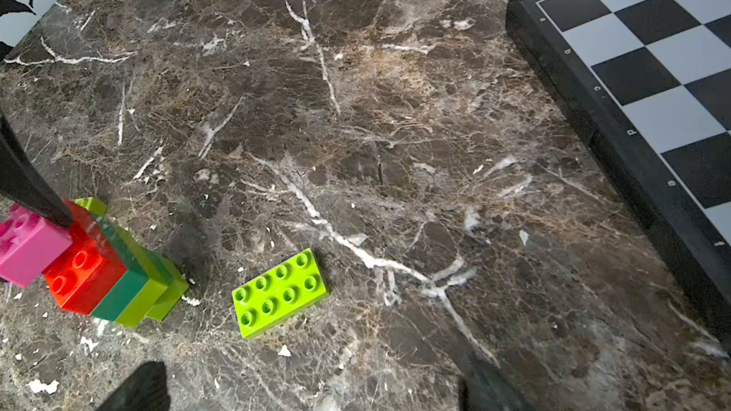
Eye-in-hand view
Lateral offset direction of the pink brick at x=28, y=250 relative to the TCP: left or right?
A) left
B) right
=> A)
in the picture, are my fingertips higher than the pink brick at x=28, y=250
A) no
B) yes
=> A)
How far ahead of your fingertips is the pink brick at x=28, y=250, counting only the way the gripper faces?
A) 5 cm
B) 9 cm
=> B)
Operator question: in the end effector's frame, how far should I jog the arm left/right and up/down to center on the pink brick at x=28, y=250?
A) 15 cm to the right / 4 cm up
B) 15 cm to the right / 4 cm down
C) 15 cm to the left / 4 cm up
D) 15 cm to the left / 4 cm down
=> D)
